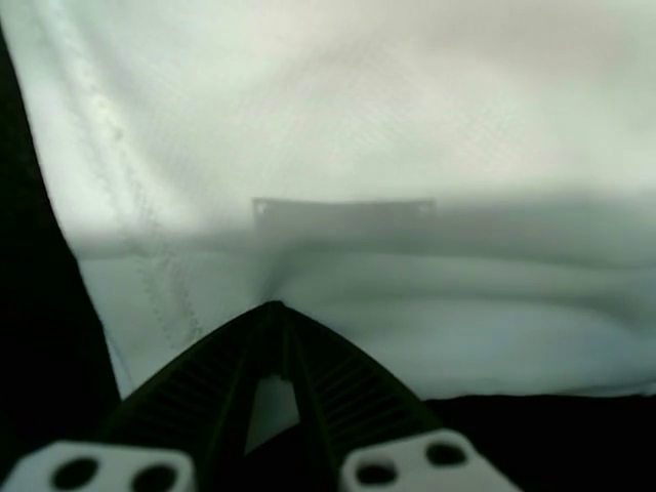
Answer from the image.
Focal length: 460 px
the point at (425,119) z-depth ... 13.2 centimeters
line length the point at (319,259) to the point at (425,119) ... 5.1 centimeters
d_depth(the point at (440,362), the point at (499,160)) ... 2.1 centimeters
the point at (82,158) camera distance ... 13.0 centimeters
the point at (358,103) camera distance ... 13.0 centimeters
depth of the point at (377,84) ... 12.9 centimeters
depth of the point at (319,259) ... 14.2 centimeters
